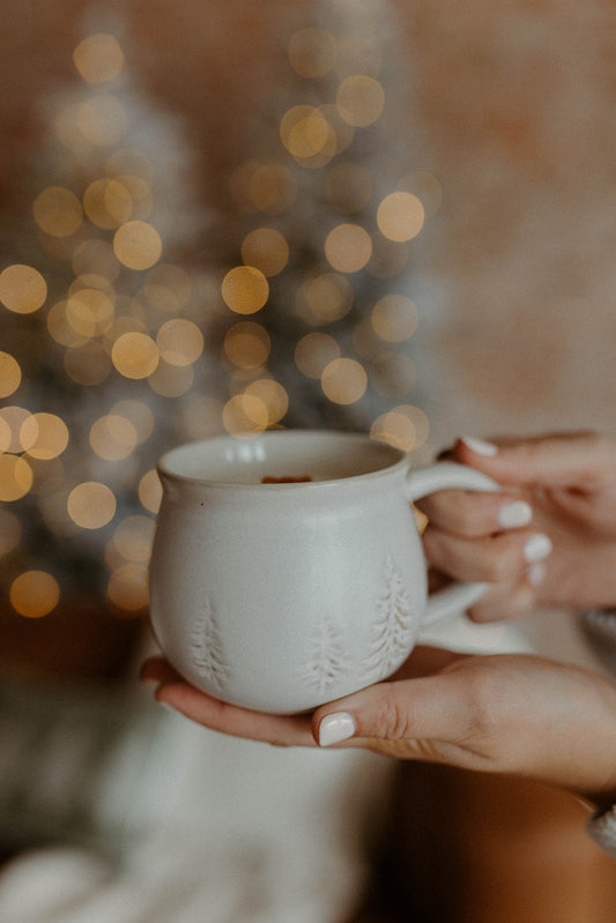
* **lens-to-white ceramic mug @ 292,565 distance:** 0.31 meters
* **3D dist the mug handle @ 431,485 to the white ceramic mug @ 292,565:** 0.07 meters
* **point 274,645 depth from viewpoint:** 0.31 meters
